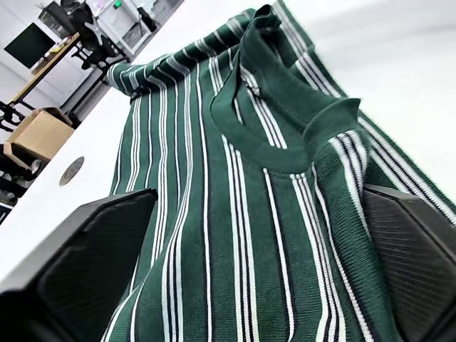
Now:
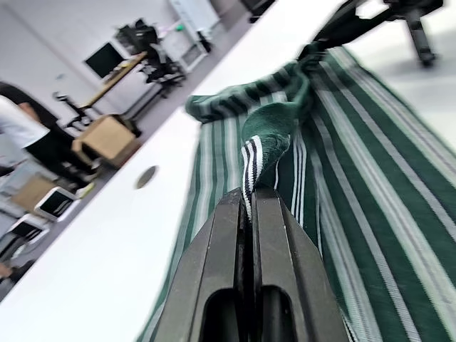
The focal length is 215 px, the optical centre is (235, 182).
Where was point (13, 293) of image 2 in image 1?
out of view
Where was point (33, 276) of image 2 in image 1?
out of view
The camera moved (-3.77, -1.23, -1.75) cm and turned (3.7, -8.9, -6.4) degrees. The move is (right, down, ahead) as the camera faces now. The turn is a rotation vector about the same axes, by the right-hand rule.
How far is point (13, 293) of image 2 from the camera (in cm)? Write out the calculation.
Match in image 1: out of view, so can't triangulate
Depth ≈ 40.8 cm
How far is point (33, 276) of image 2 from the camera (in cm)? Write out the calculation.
Match in image 1: out of view, so can't triangulate
Depth ≈ 41.1 cm
